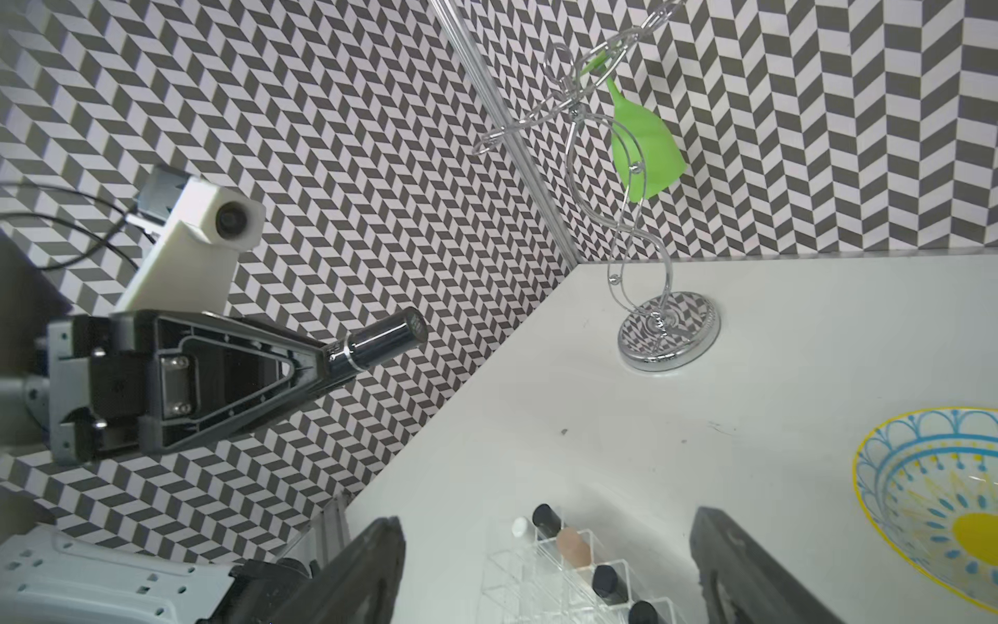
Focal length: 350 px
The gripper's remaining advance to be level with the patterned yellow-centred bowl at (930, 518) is 10 cm.
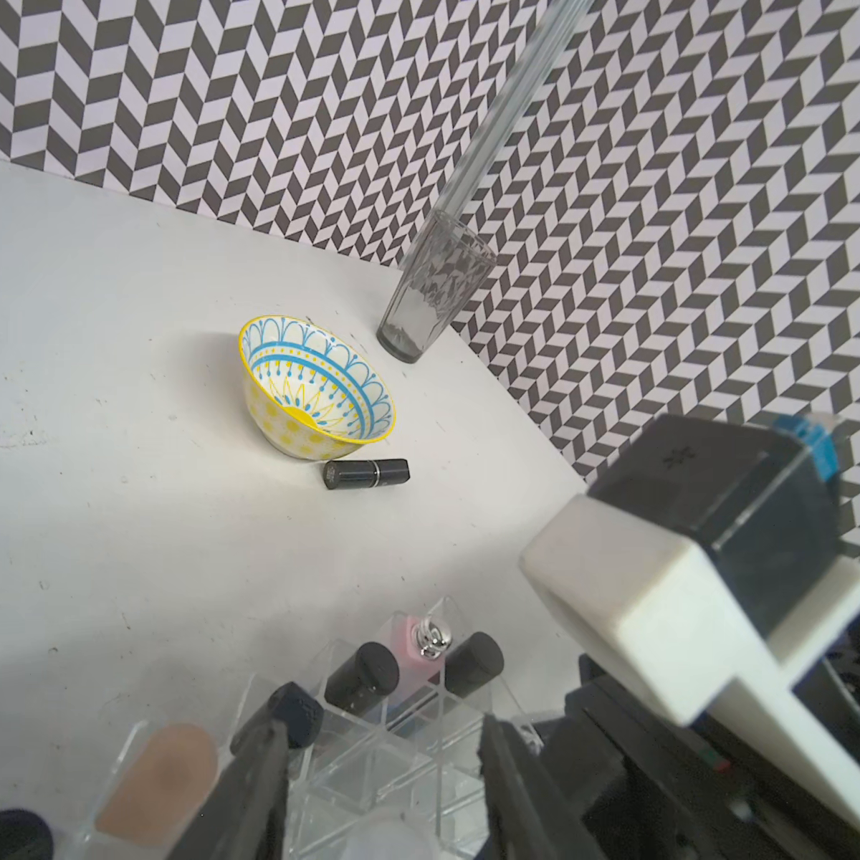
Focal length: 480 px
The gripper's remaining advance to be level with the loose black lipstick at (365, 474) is 26 cm.
